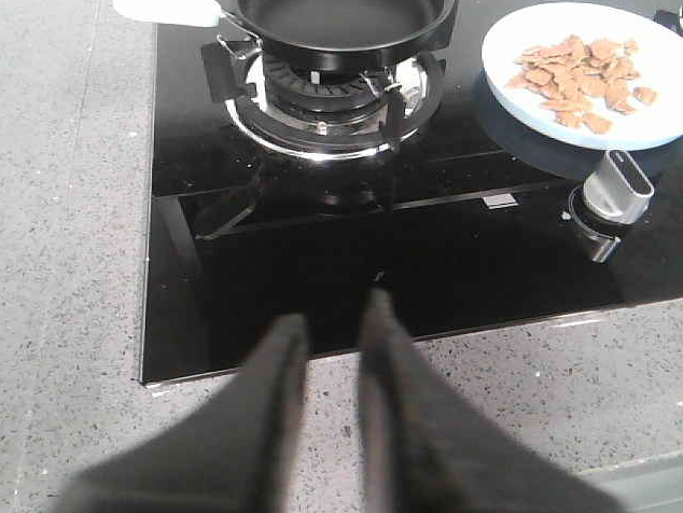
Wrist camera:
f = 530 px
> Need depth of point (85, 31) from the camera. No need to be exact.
From the look of it, point (85, 31) is 20 inches from the camera.
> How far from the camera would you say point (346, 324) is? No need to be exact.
Point (346, 324) appears at a camera distance of 13 inches.
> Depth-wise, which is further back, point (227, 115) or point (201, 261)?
Between point (227, 115) and point (201, 261), the one lying at greater depth is point (227, 115).
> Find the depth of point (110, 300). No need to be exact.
Point (110, 300) lies at roughly 13 inches from the camera.
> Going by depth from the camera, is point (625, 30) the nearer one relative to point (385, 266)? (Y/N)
N
